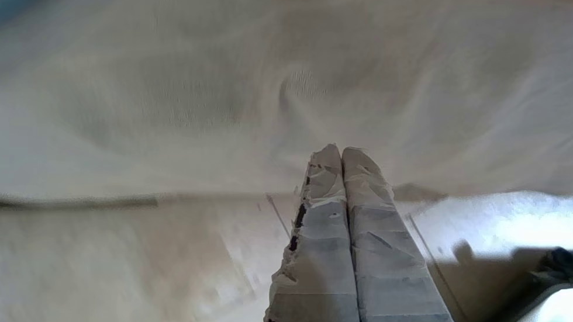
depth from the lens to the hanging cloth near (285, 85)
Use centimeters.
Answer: 14.7 centimeters
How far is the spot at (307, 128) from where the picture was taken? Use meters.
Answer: 0.157 meters
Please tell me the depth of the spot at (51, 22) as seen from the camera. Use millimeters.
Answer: 144 millimeters
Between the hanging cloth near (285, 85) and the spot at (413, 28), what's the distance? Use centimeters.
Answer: 5.0 centimeters
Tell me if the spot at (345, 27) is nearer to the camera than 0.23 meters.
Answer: yes
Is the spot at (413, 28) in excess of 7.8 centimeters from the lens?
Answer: yes
